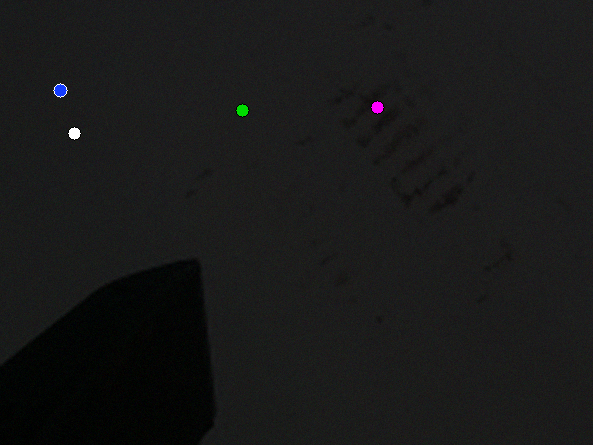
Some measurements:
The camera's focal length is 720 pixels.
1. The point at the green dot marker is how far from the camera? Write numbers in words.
thirty-three centimetres
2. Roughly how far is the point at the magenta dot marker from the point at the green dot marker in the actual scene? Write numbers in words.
six centimetres
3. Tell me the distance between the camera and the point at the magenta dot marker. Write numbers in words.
thirty-one centimetres
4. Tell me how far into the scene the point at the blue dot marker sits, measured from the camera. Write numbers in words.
thirty-six centimetres
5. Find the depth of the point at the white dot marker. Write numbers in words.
thirty-five centimetres
